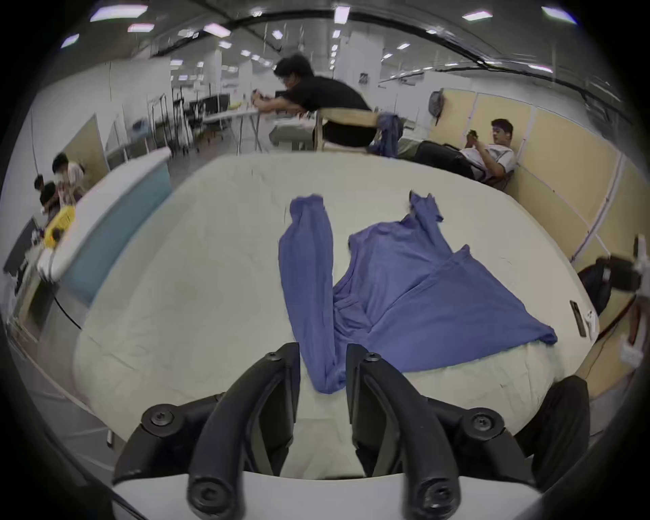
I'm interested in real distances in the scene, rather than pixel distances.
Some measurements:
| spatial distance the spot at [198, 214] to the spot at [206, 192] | 14 cm |
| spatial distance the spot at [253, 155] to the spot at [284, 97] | 49 cm |
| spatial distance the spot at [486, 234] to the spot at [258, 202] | 74 cm |
